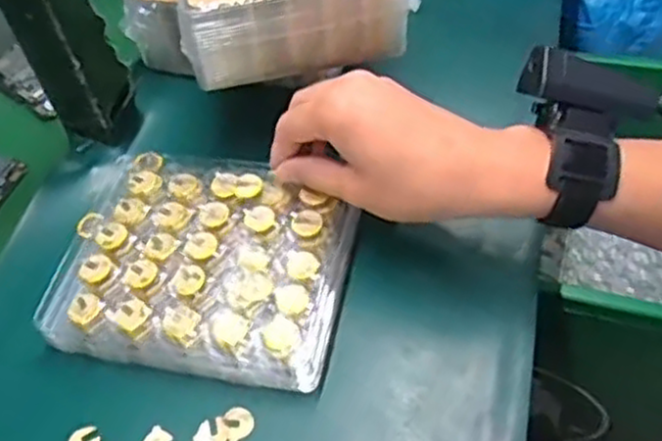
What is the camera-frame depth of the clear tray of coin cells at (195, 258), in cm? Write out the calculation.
Opposite edges: (68, 247), (344, 295)
Actual size across the view: about 18.1 cm
Size in pixels = sqrt((344 - 68)^2 + (295 - 247)^2) = 280 px
Focal length: about 740 px
Depth = focal length * actual size / size in pixels = 740 * 18.1 / 280 = 47.8 cm
